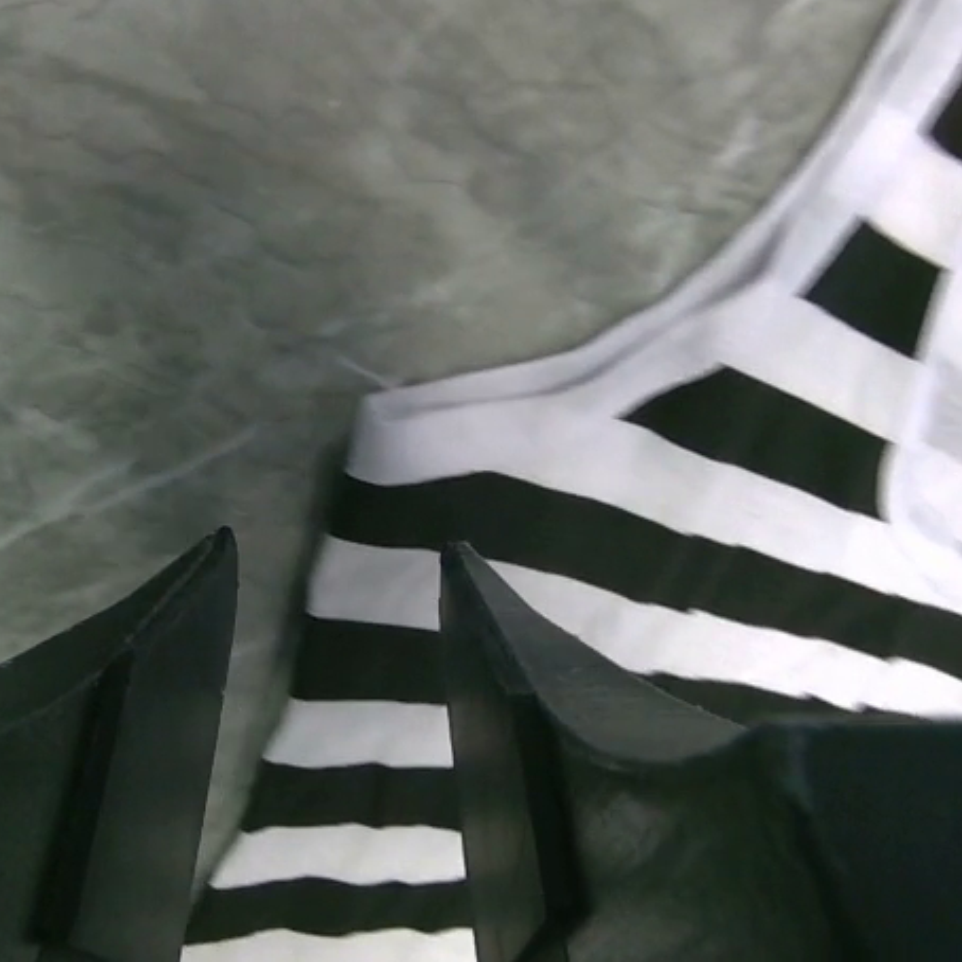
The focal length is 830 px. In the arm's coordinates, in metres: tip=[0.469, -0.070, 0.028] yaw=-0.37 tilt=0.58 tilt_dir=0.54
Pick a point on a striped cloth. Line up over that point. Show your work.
Striped cloth: at (765, 505)
Going straight down, the gripper lands at: (312, 520)
Error right in the image ≈ 0.116 m
Error up in the image ≈ -0.016 m
Image right, in the arm's axes = (cos(yaw), sin(yaw)) = (cos(-0.37), sin(-0.37)) = (0.932, -0.362)
Image up, in the arm's axes = (-sin(yaw), cos(yaw)) = (0.362, 0.932)
Move = error right · image right + error up · image up = 0.116 · (0.932, -0.362) + (-0.016) · (0.362, 0.932) = (0.102, -0.057) m
Target = tip + move = (0.469, -0.070) + (0.102, -0.057) = (0.571, -0.127) m
Distance to move = √(0.102² + (-0.057)²) = 0.117 m
Lined up before the move (within 0.02 m)? 0.117 ≥ 0.02, so no
